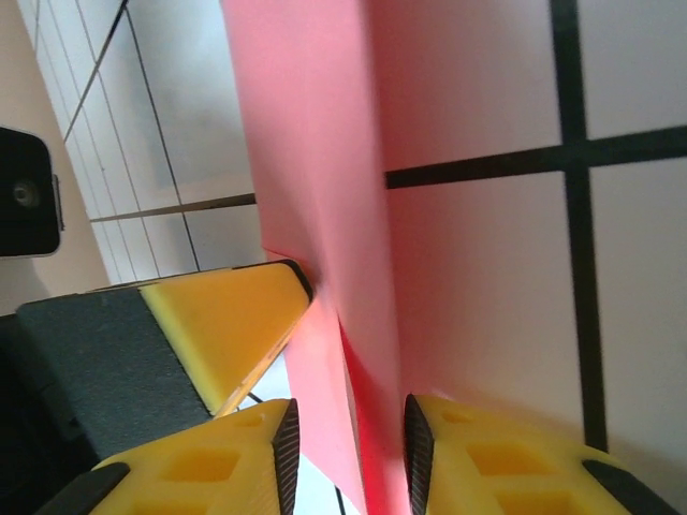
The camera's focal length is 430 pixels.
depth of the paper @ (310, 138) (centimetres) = 10.9
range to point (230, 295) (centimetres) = 11.0
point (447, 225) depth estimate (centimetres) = 8.7
